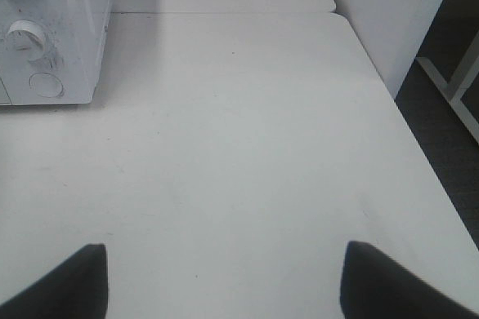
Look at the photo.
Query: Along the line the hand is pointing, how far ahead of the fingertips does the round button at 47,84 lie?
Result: Approx. 379 mm.
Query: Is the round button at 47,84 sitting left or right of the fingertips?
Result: Left, that's it.
